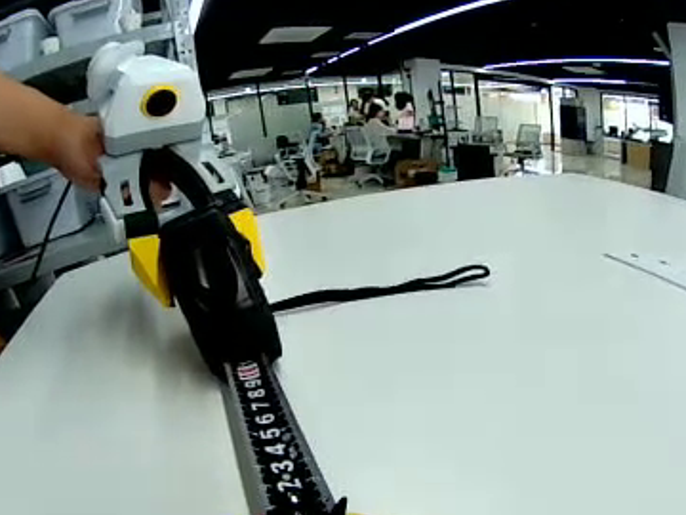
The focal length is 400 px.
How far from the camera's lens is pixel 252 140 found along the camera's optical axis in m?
5.896

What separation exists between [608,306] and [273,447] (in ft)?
0.833

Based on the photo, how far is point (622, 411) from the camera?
15.1cm

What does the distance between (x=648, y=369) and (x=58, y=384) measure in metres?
0.379

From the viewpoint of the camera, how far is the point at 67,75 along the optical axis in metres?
0.882

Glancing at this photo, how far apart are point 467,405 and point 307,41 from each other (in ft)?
20.206

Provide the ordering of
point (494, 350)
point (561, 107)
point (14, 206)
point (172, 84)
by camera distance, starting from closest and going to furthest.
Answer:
point (494, 350) → point (172, 84) → point (14, 206) → point (561, 107)

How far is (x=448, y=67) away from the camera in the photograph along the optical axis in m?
5.796

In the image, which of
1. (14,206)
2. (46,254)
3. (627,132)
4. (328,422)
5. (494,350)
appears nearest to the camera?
(328,422)

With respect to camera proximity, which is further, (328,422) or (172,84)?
(172,84)

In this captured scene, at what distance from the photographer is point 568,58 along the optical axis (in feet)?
16.595

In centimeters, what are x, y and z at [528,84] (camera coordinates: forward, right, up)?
(582.7, 310.0, 299.2)

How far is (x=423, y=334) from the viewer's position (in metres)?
0.240

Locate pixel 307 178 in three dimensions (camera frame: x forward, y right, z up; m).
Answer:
(4.851, -0.415, 0.973)

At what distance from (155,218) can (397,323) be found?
17.7 centimetres

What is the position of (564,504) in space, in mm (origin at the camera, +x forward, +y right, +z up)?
(111, 85, -85)

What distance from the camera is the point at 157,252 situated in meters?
0.236

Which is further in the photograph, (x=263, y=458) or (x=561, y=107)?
(x=561, y=107)

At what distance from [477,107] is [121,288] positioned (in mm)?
6418

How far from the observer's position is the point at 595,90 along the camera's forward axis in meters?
5.369

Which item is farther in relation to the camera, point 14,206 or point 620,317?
point 14,206

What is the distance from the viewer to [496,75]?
19.209 ft

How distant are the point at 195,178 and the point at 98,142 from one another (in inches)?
3.69
